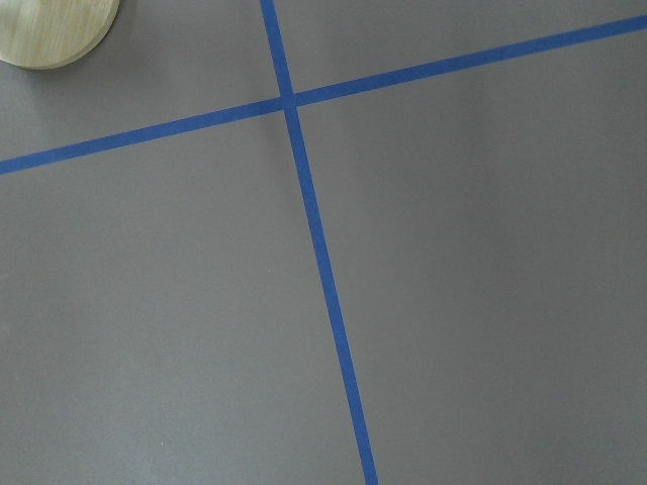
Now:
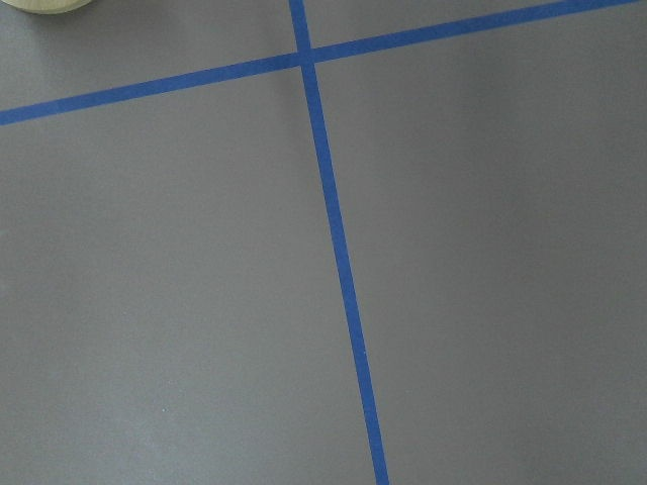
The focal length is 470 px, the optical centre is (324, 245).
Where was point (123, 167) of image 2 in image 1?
[118, 210]
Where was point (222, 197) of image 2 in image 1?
[213, 236]
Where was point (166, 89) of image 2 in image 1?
[156, 136]
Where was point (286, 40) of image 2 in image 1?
[269, 87]
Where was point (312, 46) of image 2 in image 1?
[295, 91]
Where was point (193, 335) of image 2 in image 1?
[189, 370]
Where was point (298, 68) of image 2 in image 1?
[281, 111]
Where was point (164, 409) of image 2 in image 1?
[163, 442]
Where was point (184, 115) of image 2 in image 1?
[174, 160]
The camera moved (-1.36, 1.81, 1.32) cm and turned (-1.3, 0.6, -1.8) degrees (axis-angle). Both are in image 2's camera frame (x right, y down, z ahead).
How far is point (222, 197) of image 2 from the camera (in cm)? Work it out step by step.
Match in image 1: (213, 236)
Lens distortion: small
Corrected for the turn = (213, 236) rotated by (1.3, -0.6, 1.8) degrees = (208, 222)
Disparity in y = 222 - 197 = 25 px
Pixels from centre = 222 - 245 = -23 px
Depth = (focal length * move down - pixels from centre * move ahead) / disparity = (470 * 1.81 - (-23) * 1.32) / 25 = (850.7 - (-30.36)) / 25 = 881.06 / 25 = 35.2 cm
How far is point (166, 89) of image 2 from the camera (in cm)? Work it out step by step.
Match in image 1: (156, 136)
Lens distortion: small
Corrected for the turn = (156, 136) rotated by (1.3, -0.6, 1.8) degrees = (153, 119)
Disparity in y = 119 - 89 = 30 px
Pixels from centre = 119 - 245 = -126 px
Depth = (focal length * move down - pixels from centre * move ahead) / disparity = (470 * 1.81 - (-126) * 1.32) / 30 = (850.7 - (-166.32)) / 30 = 1017.02 / 30 = 33.9 cm
